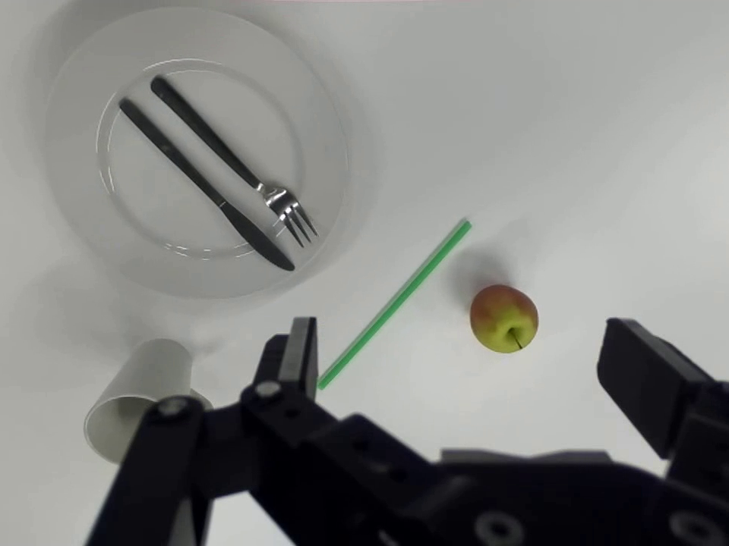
Input: Which way, left or right, is the wrong direction to pan the camera to centre the apple located at <501, 309>?
Output: left
Input: After the fork located at <282, 202> and the bright green straw located at <443, 249> trade places, the bright green straw located at <443, 249> ends up on which side of where it started in the image, left or right?
Output: left
Input: If x runs from the photo's left edge rightward, is the fork located at <282, 202>'s x minus the apple located at <501, 309>'s x negative?
Output: yes
Input: Sweeping across the image from its right edge, which of the bright green straw located at <443, 249> or the knife located at <244, 226> would the gripper draw level with first?
Output: the bright green straw
